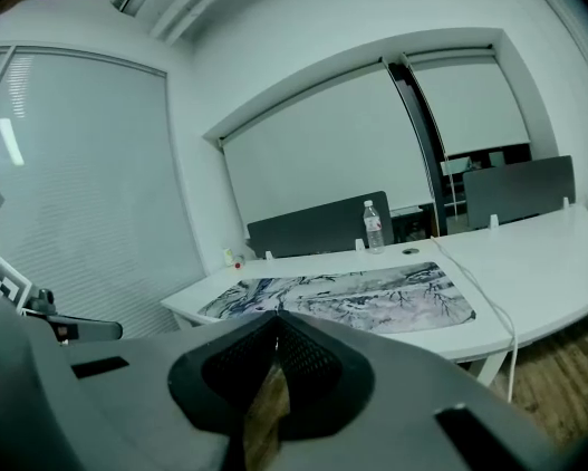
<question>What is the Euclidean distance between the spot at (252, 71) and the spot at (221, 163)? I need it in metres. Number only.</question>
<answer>0.710</answer>
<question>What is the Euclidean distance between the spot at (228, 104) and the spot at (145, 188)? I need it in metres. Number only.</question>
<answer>0.774</answer>
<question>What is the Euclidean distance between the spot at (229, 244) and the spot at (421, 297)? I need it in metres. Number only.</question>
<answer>1.139</answer>
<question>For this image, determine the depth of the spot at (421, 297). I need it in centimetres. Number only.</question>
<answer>35.1</answer>
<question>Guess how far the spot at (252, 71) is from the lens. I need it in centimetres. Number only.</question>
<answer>79.2</answer>
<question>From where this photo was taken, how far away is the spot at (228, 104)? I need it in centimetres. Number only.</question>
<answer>91.1</answer>
